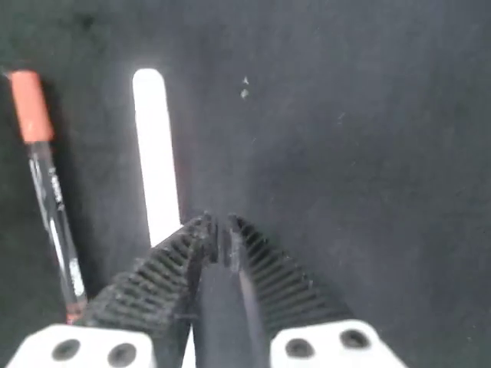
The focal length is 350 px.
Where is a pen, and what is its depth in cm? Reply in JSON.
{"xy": [46, 185], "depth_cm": 13.6}
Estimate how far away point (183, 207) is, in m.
0.145
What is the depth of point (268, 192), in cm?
14.4
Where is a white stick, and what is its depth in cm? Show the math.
Position in the image: (157, 153)
Edge pixels: (140, 158), (172, 154)
Size in pixels = √((172 - 140)² + (158 - 154)²) = 32 px
Physical size ≈ 1.3 cm
Depth = focal length × physical size / size in pixels = 350 × 1.3 / 32 = 14.2 cm
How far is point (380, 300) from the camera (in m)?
0.155
